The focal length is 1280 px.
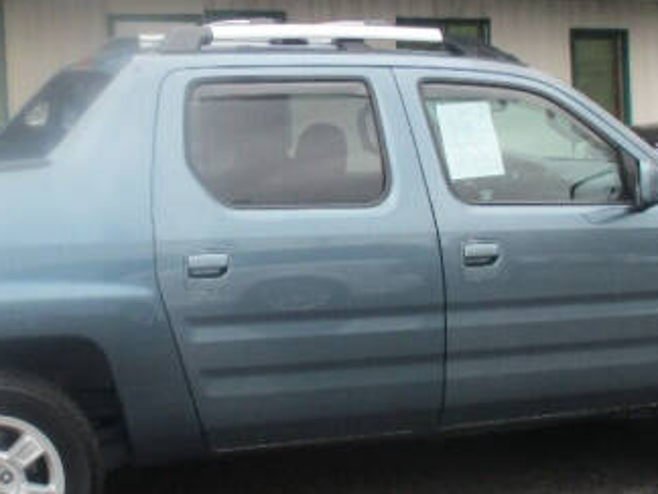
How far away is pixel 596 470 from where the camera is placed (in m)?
5.62

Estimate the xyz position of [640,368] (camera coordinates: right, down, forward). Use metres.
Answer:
(1.19, 0.46, 5.02)

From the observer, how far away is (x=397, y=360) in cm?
458

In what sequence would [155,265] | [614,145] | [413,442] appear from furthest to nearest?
[413,442]
[614,145]
[155,265]

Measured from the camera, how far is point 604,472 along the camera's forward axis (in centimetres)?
560

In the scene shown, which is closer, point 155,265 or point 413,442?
point 155,265

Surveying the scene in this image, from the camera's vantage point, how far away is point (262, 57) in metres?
4.65

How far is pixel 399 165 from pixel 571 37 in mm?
10340

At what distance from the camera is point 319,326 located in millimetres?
4439

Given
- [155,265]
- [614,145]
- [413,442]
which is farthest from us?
[413,442]

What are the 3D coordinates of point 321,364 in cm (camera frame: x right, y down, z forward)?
(-3, 41, 448)

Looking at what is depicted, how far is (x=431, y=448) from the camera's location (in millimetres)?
5941

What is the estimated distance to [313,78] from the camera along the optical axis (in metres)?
4.68

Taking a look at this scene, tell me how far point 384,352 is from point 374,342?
0.19 ft

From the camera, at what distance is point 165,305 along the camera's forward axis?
4.22 meters

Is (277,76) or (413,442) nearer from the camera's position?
(277,76)

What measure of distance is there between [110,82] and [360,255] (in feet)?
3.52

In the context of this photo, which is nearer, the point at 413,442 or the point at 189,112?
the point at 189,112

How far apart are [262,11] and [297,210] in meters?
8.33

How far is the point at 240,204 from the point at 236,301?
349mm

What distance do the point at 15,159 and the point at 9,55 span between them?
23.8ft

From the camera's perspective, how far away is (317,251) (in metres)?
4.42

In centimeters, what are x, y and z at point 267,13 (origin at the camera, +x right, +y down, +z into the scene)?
(-61, -231, 1251)
